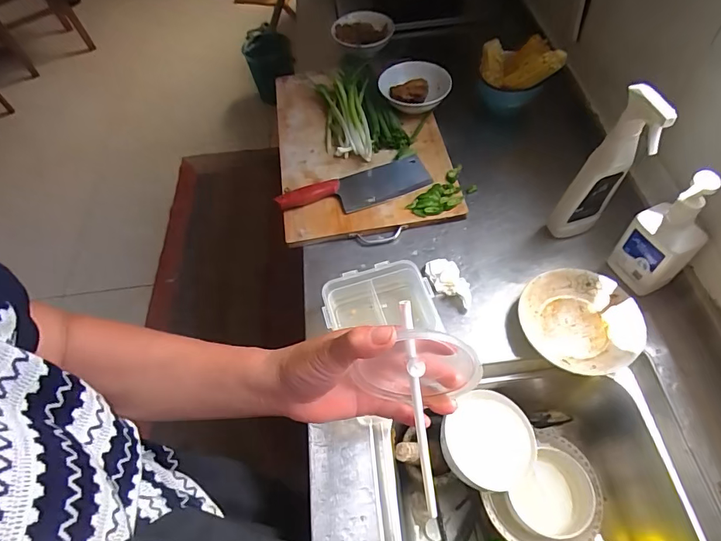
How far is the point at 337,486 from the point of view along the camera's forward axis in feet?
1.80

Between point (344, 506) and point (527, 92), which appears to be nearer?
point (344, 506)

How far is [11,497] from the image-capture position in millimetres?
208

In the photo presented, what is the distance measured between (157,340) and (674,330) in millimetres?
750

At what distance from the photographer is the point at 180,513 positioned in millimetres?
354

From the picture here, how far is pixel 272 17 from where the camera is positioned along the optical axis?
2.53 metres

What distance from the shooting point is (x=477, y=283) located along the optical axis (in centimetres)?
69.8

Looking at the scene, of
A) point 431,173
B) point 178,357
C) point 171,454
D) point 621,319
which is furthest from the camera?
point 431,173

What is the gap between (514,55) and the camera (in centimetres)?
88.1

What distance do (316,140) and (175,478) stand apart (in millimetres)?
695

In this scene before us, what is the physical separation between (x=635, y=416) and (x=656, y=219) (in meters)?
0.34

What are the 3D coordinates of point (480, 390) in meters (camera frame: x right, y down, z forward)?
(0.189, 0.187, 0.656)

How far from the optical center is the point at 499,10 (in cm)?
111.8

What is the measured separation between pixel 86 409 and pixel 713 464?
27.56 inches

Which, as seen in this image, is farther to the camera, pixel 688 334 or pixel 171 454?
pixel 688 334

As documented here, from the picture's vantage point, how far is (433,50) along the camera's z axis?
3.815 feet

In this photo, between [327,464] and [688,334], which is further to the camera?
[688,334]

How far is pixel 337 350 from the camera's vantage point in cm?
30.1

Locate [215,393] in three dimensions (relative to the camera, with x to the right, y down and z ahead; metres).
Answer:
(-0.118, 0.101, 0.350)

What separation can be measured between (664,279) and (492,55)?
536 mm

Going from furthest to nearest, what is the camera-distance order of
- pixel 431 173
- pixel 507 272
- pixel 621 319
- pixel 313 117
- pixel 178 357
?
pixel 313 117 → pixel 431 173 → pixel 507 272 → pixel 621 319 → pixel 178 357

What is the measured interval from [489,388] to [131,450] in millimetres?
500

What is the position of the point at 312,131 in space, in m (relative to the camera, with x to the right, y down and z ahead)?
(-0.100, -0.296, 0.924)
